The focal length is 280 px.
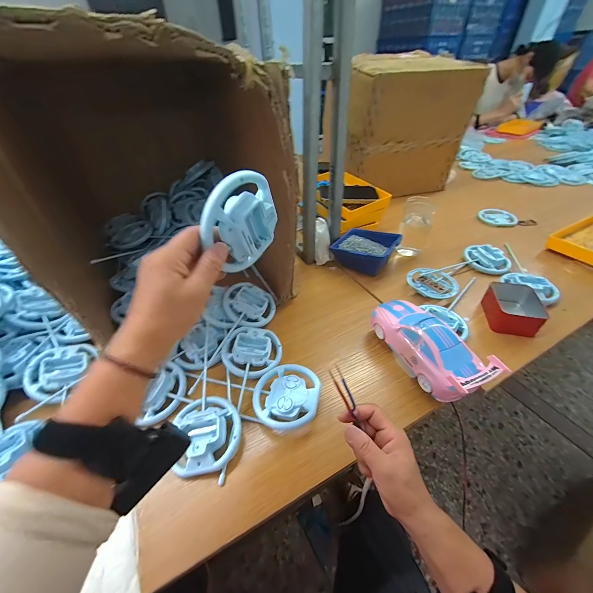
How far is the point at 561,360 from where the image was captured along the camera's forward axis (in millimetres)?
1266

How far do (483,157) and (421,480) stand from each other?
4.076 feet

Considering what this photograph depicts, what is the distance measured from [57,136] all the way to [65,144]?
18 mm

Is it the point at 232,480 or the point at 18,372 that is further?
the point at 18,372

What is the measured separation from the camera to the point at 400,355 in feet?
1.498

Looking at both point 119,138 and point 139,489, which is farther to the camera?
point 119,138

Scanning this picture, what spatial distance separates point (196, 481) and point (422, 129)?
1.062 m

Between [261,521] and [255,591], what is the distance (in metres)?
0.791

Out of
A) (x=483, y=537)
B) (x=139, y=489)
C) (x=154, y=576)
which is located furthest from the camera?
(x=483, y=537)

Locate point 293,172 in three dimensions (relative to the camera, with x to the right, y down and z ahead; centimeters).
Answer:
(-0.5, -19.6, 44.0)

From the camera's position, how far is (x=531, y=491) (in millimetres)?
945

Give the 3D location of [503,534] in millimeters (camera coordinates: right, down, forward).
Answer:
(654, 750, 877)

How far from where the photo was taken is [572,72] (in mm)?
1654

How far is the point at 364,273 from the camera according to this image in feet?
2.153

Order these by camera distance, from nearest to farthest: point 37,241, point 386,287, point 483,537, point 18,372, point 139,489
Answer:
point 139,489 < point 37,241 < point 18,372 < point 386,287 < point 483,537

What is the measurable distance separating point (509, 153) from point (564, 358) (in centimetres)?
95.9

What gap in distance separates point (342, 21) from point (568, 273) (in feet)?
2.314

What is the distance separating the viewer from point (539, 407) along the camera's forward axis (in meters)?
1.135

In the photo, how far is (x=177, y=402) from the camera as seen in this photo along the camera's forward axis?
1.443 feet

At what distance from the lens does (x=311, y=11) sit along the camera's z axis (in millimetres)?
416

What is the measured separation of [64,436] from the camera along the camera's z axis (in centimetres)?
19.0

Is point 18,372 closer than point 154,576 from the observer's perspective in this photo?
No

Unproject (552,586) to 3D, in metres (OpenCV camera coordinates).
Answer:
(0.718, 0.814, 0.778)
